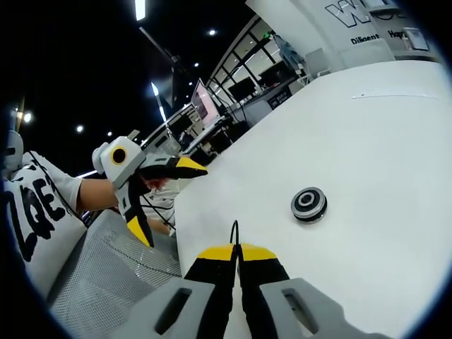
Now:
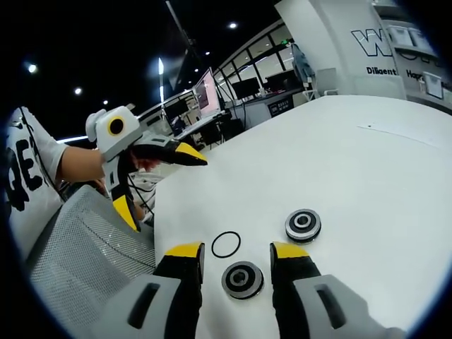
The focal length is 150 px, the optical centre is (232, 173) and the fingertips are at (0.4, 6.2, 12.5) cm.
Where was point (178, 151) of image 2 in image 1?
[178, 166]
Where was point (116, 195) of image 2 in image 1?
[129, 218]
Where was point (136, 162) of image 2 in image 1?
[148, 183]
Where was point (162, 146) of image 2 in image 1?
[164, 164]
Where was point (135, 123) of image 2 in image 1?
[136, 149]
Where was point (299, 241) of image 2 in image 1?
[306, 219]
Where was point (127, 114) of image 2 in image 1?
[126, 142]
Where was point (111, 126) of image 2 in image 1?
[114, 157]
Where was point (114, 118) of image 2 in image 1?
[115, 148]
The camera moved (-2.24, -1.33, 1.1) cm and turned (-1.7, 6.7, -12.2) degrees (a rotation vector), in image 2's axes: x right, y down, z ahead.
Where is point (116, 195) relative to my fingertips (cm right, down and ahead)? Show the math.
In image 1: (129, 218)
Lens distortion: too large to triangulate
Depth by eye ≈ 13.8 cm
Right of the camera ≈ -13.7 cm
Down from the camera ≈ 2.6 cm
Offset = (right, down, depth) - fingertips = (-13.7, 2.6, 13.8) - (0.4, 6.2, 12.5) = (-14.1, -3.6, 1.3) cm
Between the fingers? no
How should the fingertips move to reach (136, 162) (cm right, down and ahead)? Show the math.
In image 1: (148, 183)
Lens distortion: too large to triangulate
Depth by eye ≈ 23.3 cm
Right of the camera ≈ -17.5 cm
Down from the camera ≈ -2.0 cm
Offset = (right, down, depth) - fingertips = (-17.5, -2.0, 23.3) - (0.4, 6.2, 12.5) = (-17.9, -8.2, 10.8) cm
Between the fingers? no
